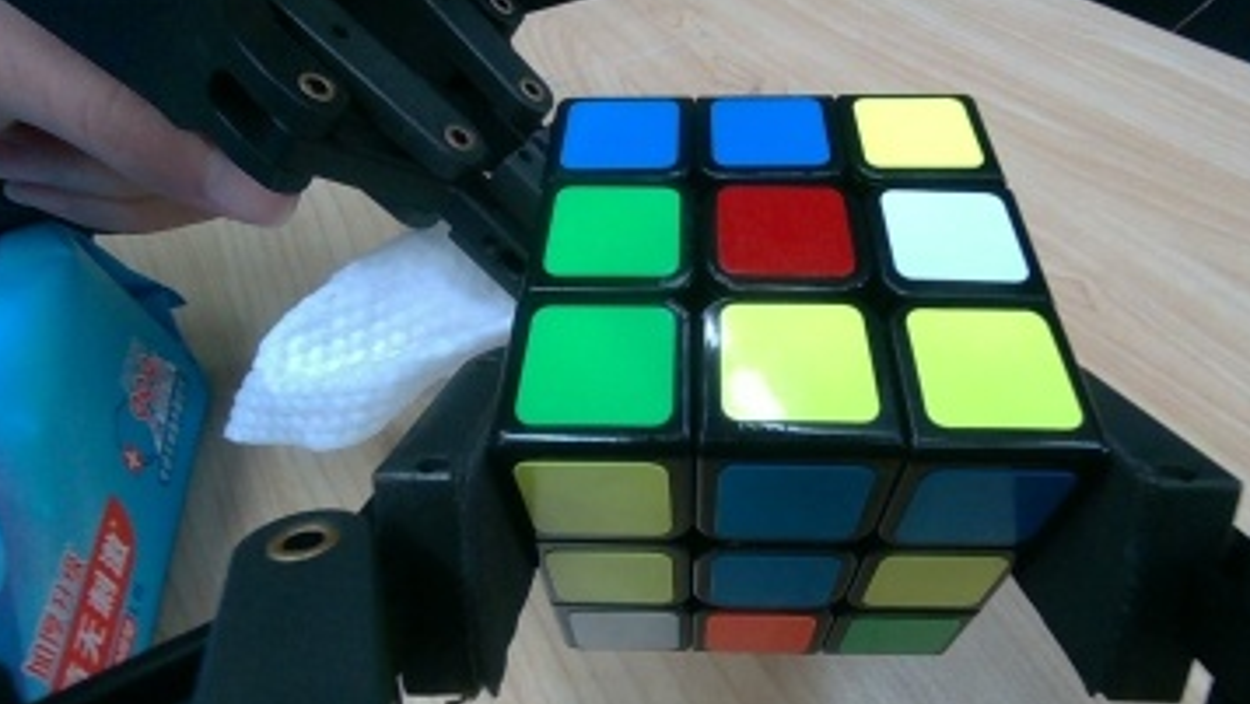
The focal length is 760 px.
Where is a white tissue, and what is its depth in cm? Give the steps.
Pixel: (407, 309)
Edge pixels: (315, 291), (400, 411)
Size in pixels = √((400 − 315)² + (411 − 291)²) = 147 px
Actual size ≈ 2.8 cm
Depth = focal length × actual size ÷ size in pixels = 760 × 2.8 ÷ 147 = 14.5 cm
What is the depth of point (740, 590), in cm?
8.3
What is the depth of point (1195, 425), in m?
0.21
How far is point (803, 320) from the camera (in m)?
0.07
